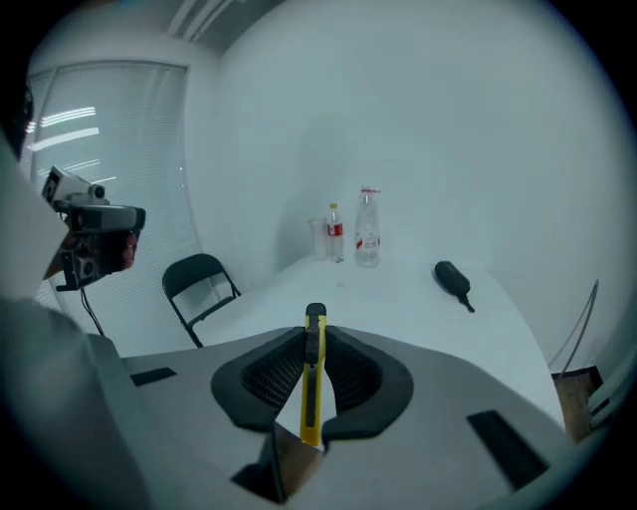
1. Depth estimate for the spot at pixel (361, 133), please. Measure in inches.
Approximately 19.5 inches.
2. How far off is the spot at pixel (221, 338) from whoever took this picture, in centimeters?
Approximately 29.6 centimeters.
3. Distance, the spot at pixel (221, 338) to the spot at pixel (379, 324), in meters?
Approximately 0.384 meters.
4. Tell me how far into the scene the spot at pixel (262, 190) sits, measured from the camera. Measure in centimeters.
Approximately 84.7 centimeters.
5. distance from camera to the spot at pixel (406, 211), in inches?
Approximately 20.8 inches.
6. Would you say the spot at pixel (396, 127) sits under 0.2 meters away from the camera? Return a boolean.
False
